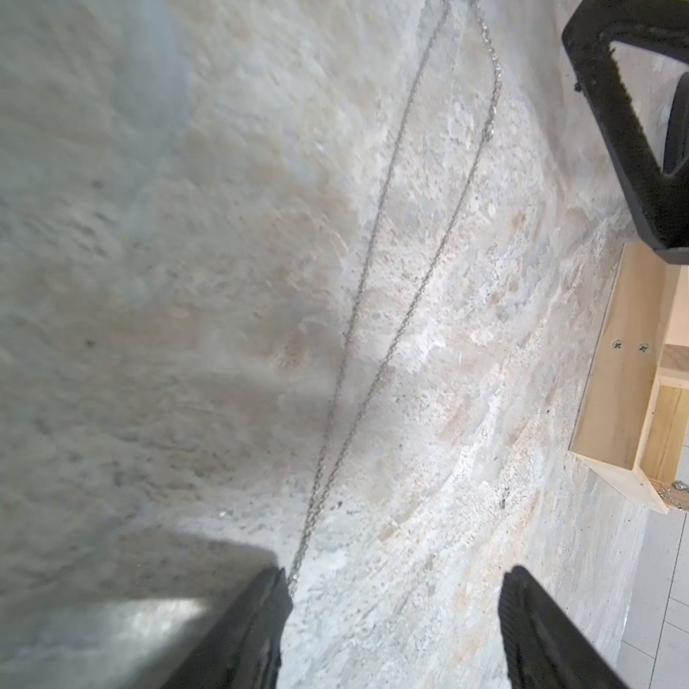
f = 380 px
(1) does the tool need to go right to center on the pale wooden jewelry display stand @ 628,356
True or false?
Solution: true
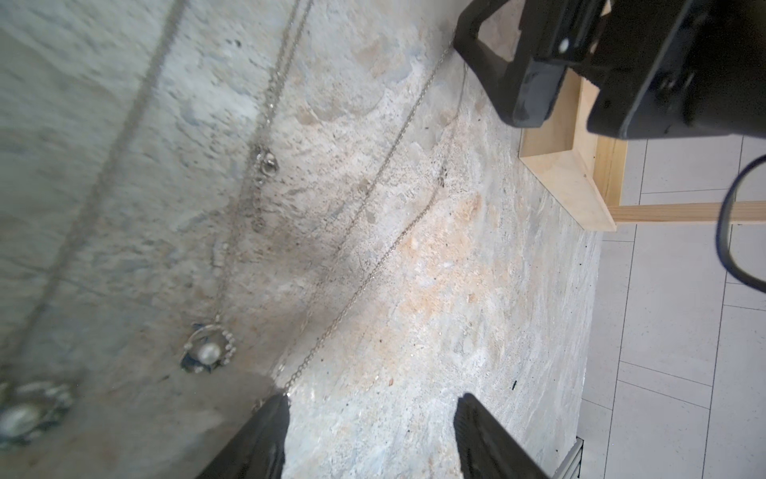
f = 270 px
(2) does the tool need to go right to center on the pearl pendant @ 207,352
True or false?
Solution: false
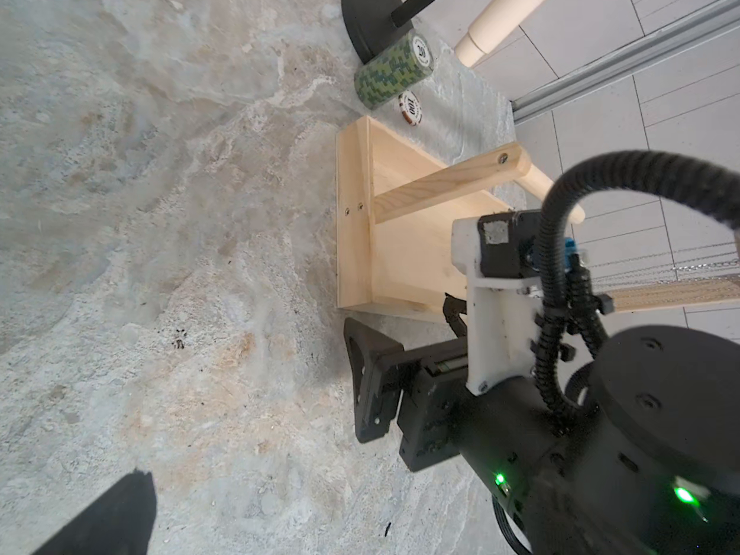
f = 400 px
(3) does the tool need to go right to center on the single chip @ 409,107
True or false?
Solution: true
